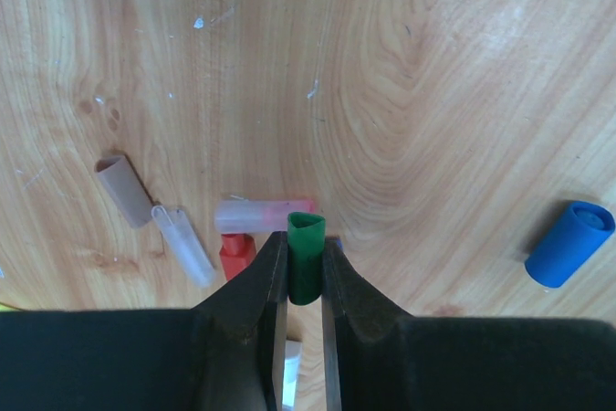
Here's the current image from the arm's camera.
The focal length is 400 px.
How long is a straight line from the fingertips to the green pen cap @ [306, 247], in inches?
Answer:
1.0
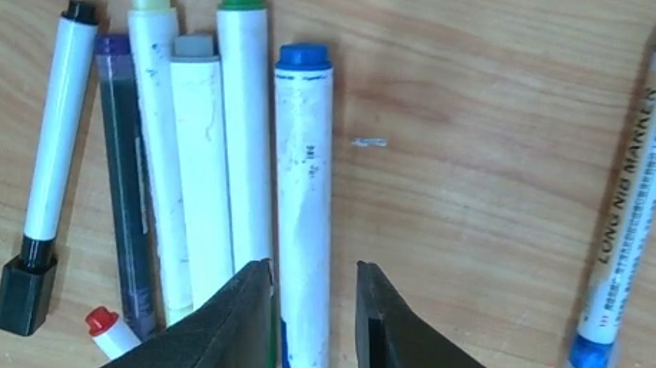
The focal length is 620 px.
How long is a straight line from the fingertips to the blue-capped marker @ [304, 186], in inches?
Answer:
1.2
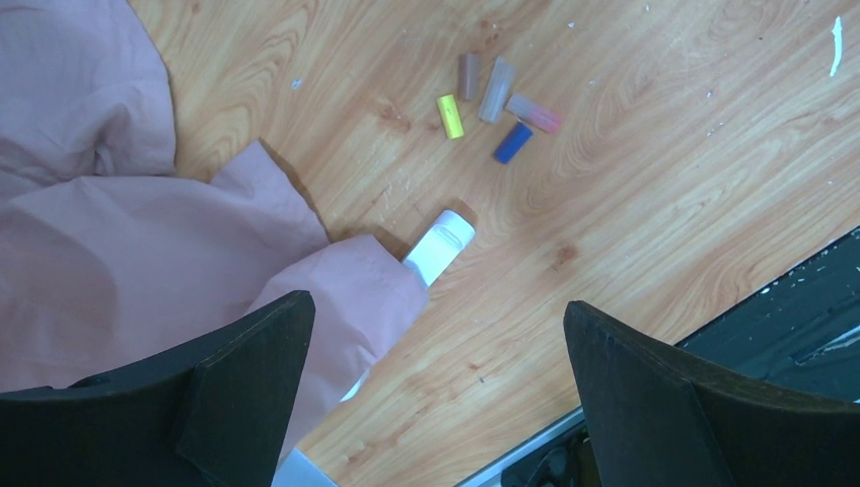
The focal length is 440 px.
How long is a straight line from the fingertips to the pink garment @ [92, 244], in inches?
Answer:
13.0
